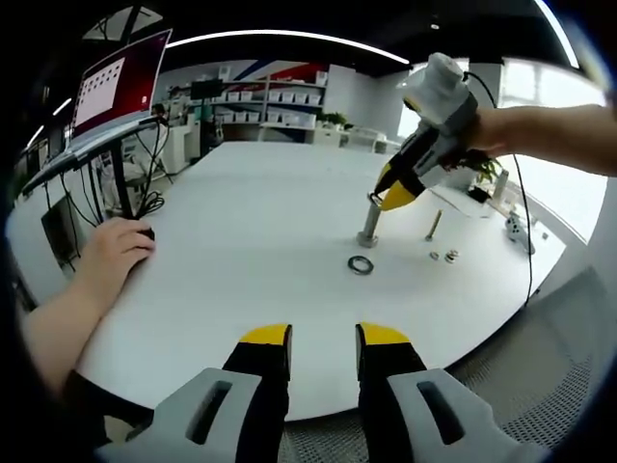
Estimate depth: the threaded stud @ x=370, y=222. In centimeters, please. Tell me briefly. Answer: Roughly 28.7 cm.
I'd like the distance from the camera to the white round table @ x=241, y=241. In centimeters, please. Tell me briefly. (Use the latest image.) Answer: About 27.0 cm.
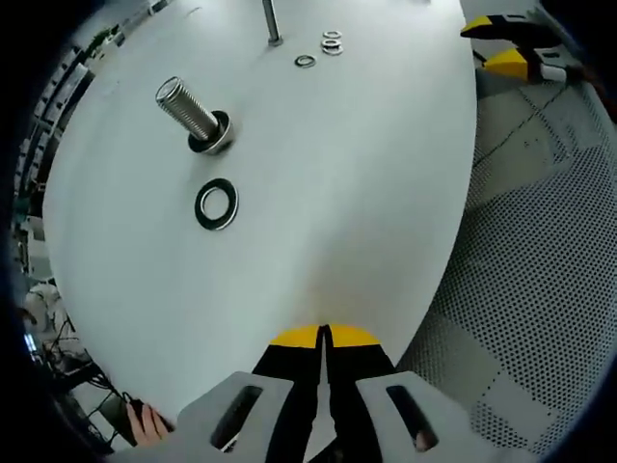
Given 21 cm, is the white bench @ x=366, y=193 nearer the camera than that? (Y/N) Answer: Y.
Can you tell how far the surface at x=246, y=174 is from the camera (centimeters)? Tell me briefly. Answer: Depth: 12.9 cm.
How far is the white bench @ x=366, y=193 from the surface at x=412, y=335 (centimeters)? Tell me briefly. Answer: 10.3 cm
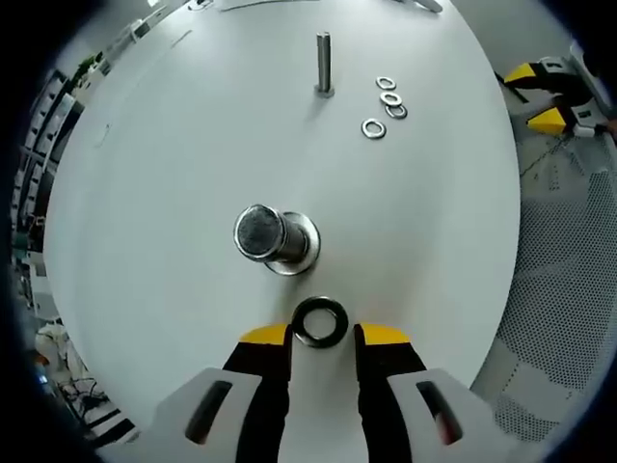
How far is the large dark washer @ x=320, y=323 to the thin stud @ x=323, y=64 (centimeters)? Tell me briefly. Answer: Looks like 18.1 cm.
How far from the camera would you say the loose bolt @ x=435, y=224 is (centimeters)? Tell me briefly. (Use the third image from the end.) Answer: Roughly 33.2 cm from the viewpoint.
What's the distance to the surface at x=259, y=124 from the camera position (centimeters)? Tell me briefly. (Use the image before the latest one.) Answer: 13.1 cm.
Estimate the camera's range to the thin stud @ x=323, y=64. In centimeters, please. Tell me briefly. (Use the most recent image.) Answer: Depth: 10.9 cm.
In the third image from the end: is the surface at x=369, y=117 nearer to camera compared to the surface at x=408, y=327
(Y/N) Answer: N.
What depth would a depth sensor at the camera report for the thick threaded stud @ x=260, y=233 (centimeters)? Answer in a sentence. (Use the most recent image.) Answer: I'd estimate 6.5 cm.
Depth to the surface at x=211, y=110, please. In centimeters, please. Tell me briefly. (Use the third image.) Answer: 14.7 cm or so.
